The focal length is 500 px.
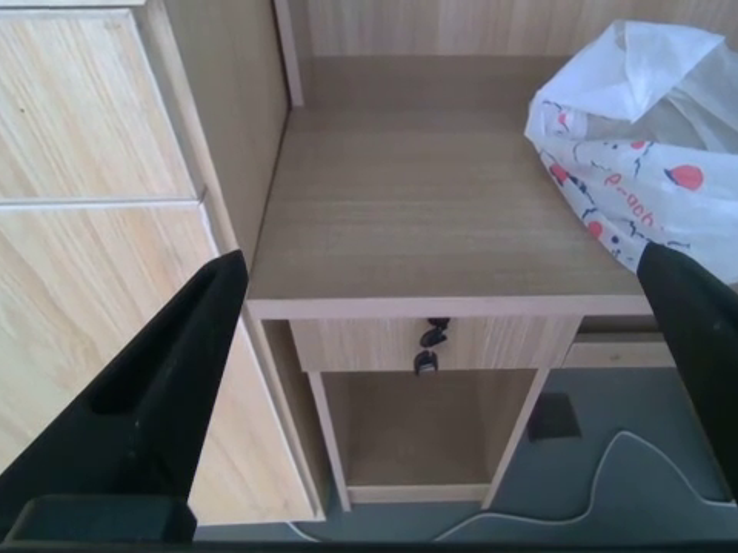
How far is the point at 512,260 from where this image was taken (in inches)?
18.78

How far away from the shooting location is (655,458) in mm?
1046

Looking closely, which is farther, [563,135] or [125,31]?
[563,135]

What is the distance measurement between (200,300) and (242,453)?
669 millimetres

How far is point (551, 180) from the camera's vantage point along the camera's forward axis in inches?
21.68

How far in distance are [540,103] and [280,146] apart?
0.988 feet

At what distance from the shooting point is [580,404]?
112.8cm

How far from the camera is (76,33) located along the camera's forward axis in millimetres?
290

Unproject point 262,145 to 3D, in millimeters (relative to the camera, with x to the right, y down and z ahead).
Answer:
(-109, -134, 525)

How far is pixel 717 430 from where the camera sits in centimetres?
9.5

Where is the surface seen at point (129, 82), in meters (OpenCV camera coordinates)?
(-0.142, -0.116, 0.309)

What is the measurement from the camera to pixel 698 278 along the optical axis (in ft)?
0.357

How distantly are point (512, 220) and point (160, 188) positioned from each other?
33.0cm

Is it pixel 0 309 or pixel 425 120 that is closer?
pixel 0 309

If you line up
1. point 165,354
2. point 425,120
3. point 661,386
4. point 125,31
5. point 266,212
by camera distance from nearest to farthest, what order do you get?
1. point 165,354
2. point 125,31
3. point 266,212
4. point 425,120
5. point 661,386

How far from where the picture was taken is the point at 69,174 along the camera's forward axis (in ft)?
1.187

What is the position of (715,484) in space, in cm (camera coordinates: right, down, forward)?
(72.6, 43.6, 100.9)

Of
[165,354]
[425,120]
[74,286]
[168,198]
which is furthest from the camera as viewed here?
[425,120]

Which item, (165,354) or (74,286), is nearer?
(165,354)

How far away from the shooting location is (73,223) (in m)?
0.396

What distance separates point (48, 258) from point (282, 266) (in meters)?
0.190

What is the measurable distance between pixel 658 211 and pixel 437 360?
0.791ft

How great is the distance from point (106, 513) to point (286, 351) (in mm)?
541
